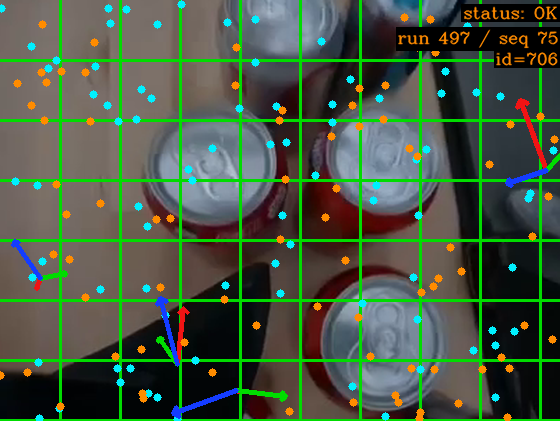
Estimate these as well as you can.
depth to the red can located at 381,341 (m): 0.184
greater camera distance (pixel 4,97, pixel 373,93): pixel 4,97
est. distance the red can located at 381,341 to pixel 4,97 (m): 0.298
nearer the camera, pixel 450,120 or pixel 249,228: pixel 249,228
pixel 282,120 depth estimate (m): 0.265
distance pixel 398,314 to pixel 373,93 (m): 0.148
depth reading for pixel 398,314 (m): 0.187
